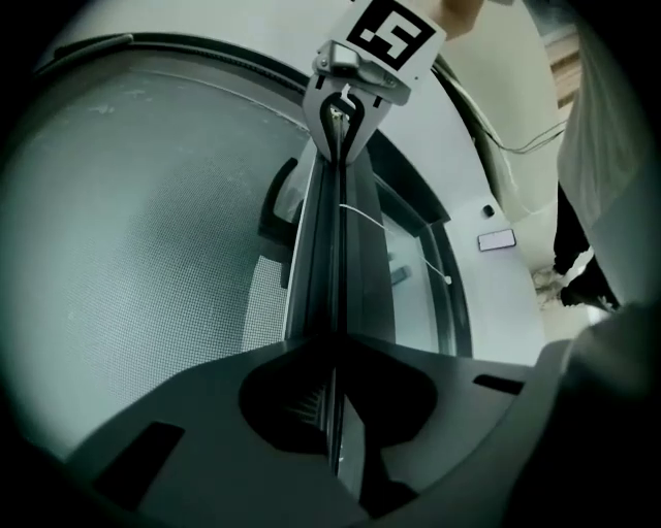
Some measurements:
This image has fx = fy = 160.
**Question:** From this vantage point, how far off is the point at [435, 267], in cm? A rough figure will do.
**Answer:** About 70 centimeters.

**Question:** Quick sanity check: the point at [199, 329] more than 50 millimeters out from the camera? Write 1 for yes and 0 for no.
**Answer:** 1

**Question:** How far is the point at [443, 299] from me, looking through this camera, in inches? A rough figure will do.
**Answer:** Somewhere near 25 inches.

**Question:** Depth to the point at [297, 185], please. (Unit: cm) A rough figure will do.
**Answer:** About 24 centimeters from the camera.

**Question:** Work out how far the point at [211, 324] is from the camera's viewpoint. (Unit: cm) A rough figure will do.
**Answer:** Estimated at 12 centimeters.

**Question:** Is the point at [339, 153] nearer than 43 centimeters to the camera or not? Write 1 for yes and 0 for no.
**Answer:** 1

